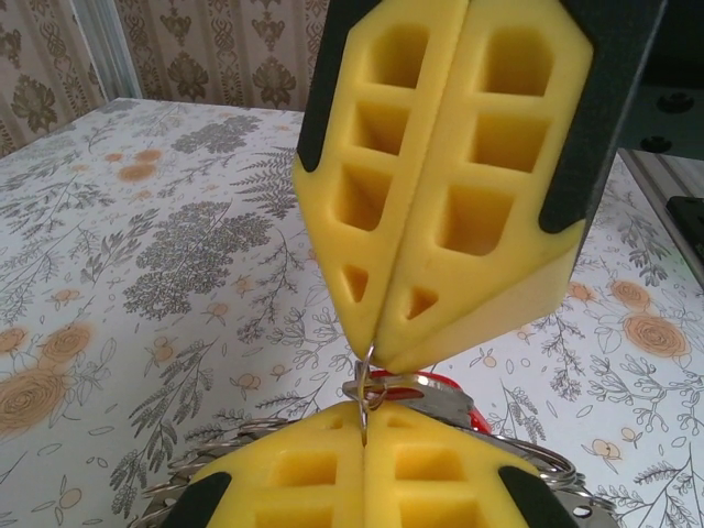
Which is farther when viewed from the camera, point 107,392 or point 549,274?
point 107,392

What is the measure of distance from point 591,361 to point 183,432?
0.822 ft

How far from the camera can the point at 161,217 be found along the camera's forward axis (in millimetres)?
398

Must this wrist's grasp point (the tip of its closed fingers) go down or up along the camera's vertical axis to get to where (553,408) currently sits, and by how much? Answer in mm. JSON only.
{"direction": "down", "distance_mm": 49}

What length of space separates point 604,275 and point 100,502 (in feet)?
1.190

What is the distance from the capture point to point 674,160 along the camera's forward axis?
497mm

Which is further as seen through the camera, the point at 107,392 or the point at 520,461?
the point at 107,392

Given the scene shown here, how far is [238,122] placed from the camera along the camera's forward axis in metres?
0.578

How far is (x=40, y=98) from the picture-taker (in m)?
0.571

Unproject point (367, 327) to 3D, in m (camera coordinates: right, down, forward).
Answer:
(0.002, 0.011, 0.073)

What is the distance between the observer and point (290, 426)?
0.257ft

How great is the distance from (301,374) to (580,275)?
0.758 ft

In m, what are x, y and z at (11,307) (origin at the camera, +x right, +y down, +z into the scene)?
(-0.248, 0.031, 0.305)

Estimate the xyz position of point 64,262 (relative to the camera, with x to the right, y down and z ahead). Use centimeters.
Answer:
(-23.7, -0.2, 34.5)

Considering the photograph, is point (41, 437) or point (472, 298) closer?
point (472, 298)

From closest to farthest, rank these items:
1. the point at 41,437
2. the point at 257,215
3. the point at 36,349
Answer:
the point at 41,437 < the point at 36,349 < the point at 257,215

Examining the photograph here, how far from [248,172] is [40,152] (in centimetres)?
26.1

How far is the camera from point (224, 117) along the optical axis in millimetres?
592

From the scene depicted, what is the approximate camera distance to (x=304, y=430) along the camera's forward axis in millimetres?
77

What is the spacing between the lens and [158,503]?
20.1 centimetres

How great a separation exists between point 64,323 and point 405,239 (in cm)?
31.0

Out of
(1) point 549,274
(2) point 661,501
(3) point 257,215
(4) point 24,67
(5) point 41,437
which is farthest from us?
(4) point 24,67

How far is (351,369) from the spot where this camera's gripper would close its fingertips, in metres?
0.176

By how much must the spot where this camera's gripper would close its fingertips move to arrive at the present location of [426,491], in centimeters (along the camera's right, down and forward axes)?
(0.8, -0.3, -3.5)

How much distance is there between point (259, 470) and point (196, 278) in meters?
0.287

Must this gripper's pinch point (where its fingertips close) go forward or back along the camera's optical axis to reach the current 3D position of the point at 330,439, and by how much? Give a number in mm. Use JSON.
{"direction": "back", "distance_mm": 20}

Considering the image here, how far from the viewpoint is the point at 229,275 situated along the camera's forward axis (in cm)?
33.4
